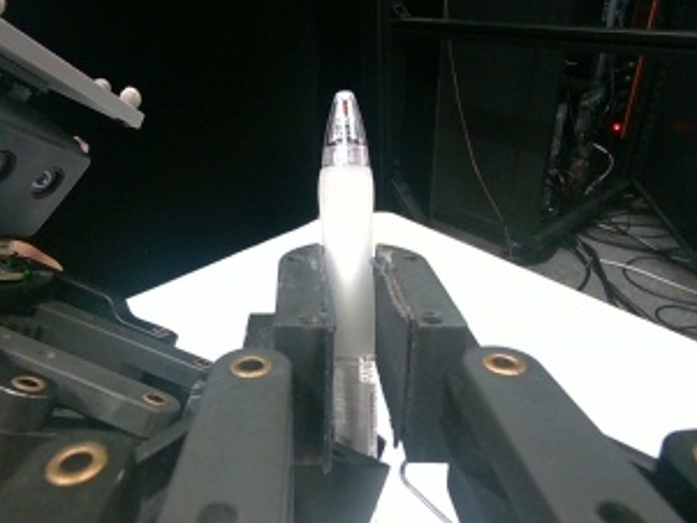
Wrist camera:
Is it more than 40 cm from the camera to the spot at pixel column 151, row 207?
Yep.
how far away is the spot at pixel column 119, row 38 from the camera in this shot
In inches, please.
34.7 in.
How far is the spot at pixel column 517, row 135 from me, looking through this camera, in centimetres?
149.5 cm.
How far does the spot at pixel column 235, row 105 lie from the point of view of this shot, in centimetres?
110.3 cm.
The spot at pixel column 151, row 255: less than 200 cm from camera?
Yep.
